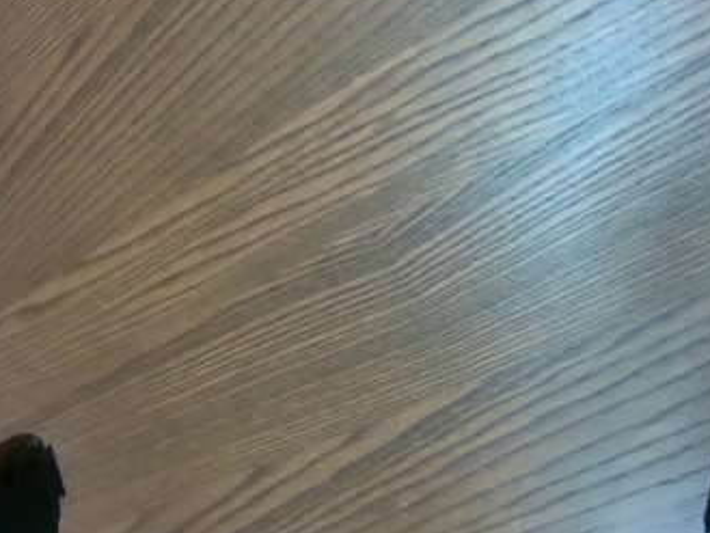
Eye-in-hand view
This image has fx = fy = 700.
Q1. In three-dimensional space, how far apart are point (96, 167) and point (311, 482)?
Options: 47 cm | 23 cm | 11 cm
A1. 23 cm

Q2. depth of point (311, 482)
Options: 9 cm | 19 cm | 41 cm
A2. 41 cm

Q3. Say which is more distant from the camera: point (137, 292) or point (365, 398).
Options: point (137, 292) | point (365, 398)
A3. point (137, 292)

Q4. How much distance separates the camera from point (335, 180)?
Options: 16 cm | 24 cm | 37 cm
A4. 37 cm

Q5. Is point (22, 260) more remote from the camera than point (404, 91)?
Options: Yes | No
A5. Yes

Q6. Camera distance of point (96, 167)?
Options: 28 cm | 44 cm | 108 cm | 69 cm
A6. 44 cm

